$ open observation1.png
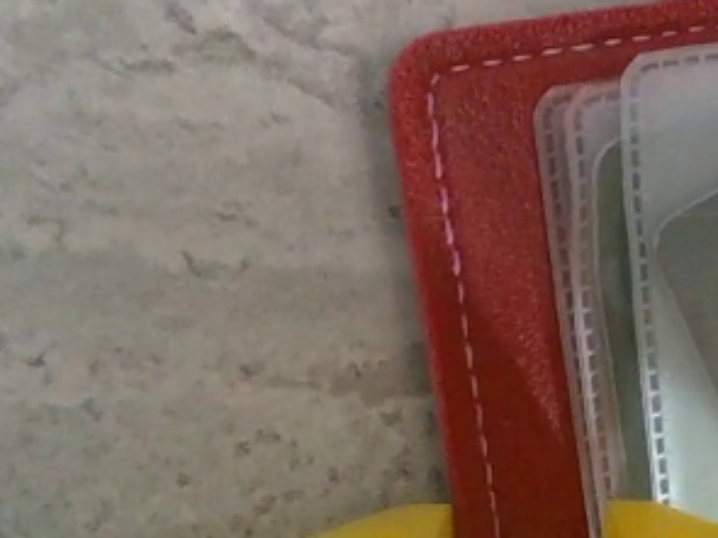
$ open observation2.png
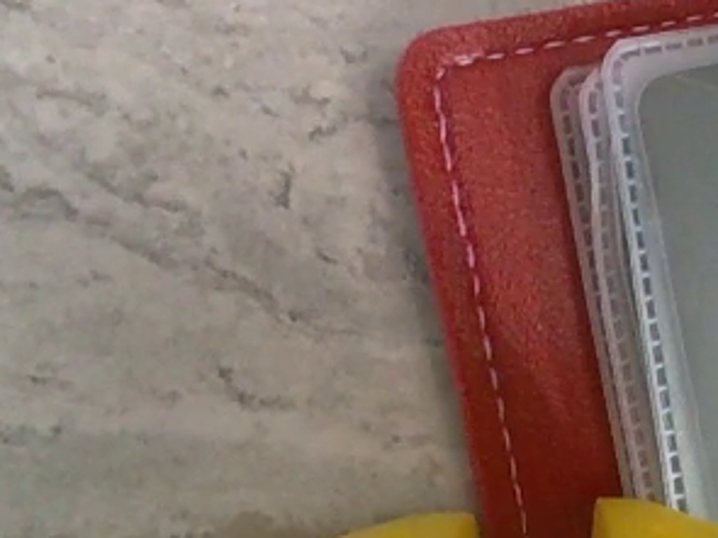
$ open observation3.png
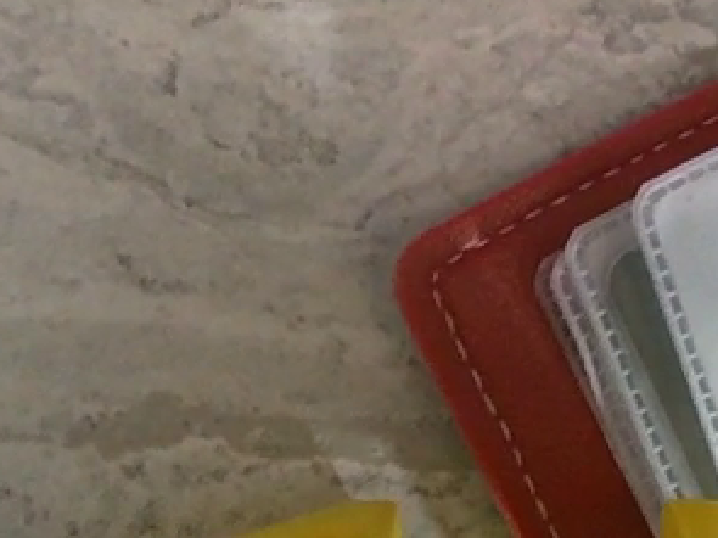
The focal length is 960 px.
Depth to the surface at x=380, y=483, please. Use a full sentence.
Measured from the camera, the surface at x=380, y=483 is 9.8 cm away.

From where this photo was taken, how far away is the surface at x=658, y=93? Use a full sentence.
The distance between the lens and the surface at x=658, y=93 is 9.5 cm.

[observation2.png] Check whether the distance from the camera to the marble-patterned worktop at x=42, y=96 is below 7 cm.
No

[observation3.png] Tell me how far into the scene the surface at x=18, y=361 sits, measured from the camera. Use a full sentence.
The surface at x=18, y=361 is at a depth of 9.2 cm.

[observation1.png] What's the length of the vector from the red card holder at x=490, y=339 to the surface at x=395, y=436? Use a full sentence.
The direct distance between the red card holder at x=490, y=339 and the surface at x=395, y=436 works out to 1.4 cm.

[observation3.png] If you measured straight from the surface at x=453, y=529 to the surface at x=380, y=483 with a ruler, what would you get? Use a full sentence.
From the surface at x=453, y=529 to the surface at x=380, y=483 it is 0.9 cm.

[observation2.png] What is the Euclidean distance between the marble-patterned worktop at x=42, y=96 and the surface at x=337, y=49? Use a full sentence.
A string stretched from the marble-patterned worktop at x=42, y=96 to the surface at x=337, y=49 would measure 2.5 cm.

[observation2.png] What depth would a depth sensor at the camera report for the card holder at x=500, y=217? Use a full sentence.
In camera coordinates, the card holder at x=500, y=217 has a depth of 9.0 cm.

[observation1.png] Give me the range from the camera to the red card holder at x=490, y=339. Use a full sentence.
In camera coordinates, the red card holder at x=490, y=339 has a depth of 9.0 cm.

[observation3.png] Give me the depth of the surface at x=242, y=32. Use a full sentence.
The distance from the camera to the surface at x=242, y=32 comes out to 9.0 cm.

